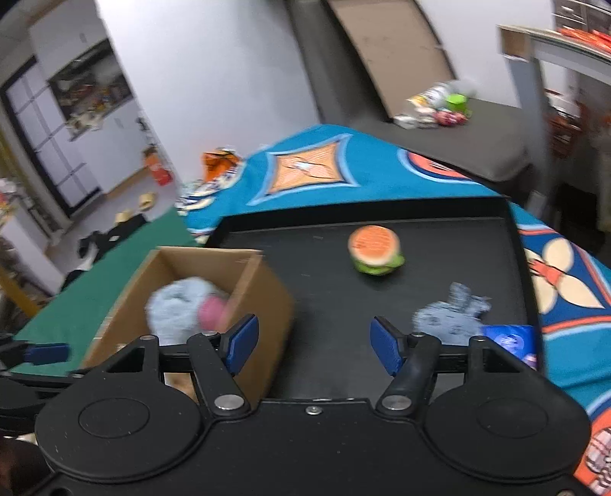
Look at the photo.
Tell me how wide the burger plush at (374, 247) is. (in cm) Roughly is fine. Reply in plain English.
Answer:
From the image, the width of the burger plush at (374, 247) is estimated at 5 centimeters.
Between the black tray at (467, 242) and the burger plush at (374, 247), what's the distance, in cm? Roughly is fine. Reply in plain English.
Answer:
In the real scene, the black tray at (467, 242) and the burger plush at (374, 247) are separated by 11 centimeters, point to point.
